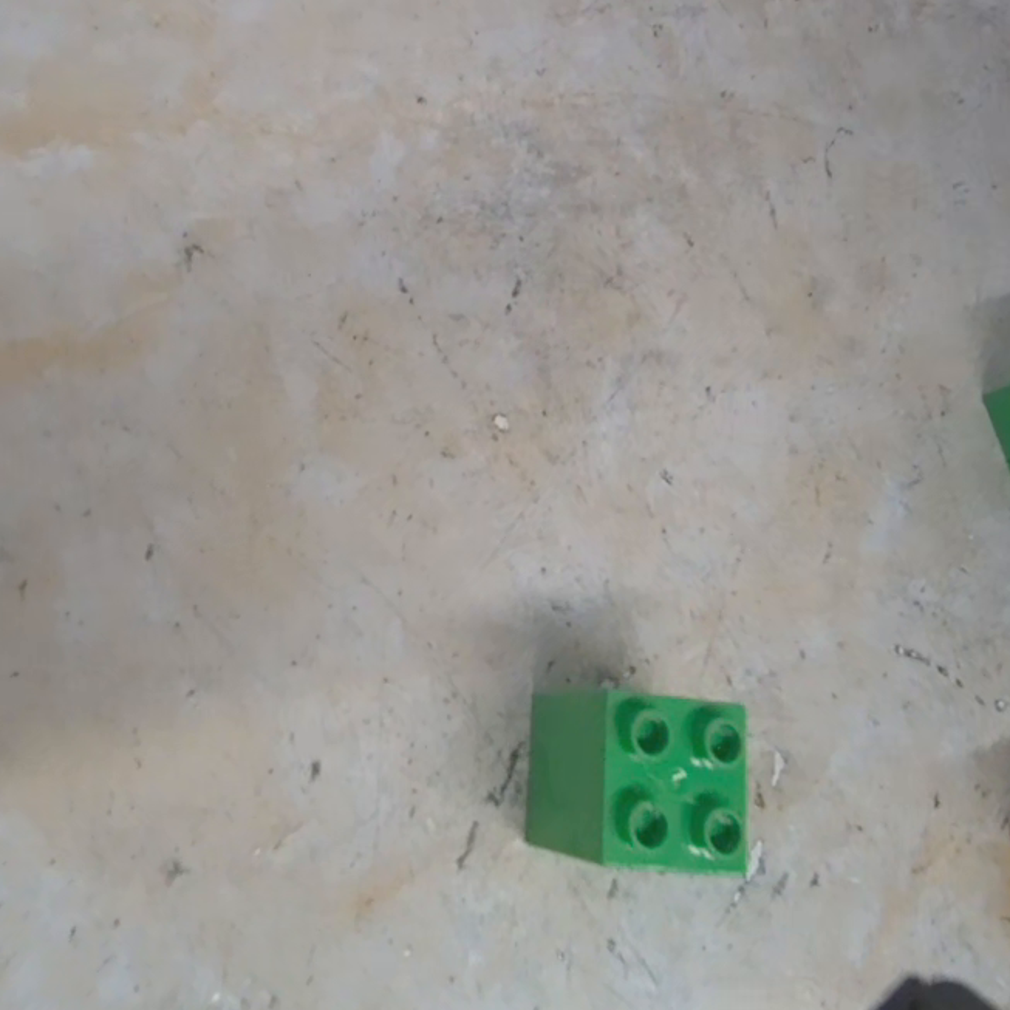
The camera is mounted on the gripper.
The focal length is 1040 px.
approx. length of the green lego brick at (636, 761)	0.04m
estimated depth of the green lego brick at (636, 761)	0.20m
